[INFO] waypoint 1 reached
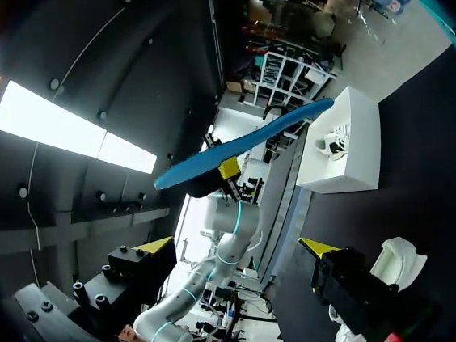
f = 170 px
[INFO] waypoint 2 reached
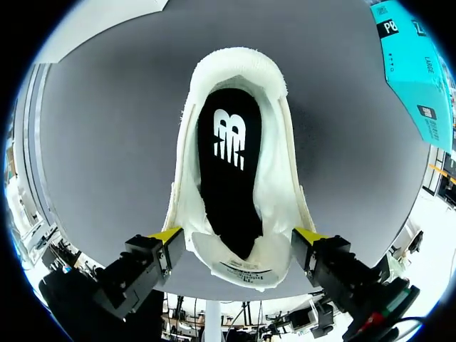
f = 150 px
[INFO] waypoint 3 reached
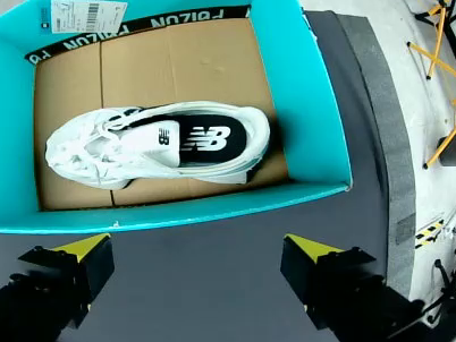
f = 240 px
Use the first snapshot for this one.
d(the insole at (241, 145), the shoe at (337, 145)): 54 centimetres
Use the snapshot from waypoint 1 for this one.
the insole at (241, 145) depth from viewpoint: 19 centimetres
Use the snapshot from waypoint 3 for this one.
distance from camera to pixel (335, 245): 35 centimetres
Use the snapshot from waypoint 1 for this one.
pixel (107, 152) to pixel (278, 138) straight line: 313 centimetres
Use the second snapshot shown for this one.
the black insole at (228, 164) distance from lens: 15 centimetres
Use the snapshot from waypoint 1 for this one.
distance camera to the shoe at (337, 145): 55 centimetres
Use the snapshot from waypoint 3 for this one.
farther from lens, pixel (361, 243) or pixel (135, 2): pixel (361, 243)
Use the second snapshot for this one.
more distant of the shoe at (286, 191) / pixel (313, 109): pixel (313, 109)
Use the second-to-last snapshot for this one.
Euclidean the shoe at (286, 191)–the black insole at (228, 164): 6 centimetres
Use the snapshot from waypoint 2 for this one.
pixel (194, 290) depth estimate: 32 centimetres
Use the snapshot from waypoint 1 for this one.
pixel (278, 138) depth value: 348 centimetres
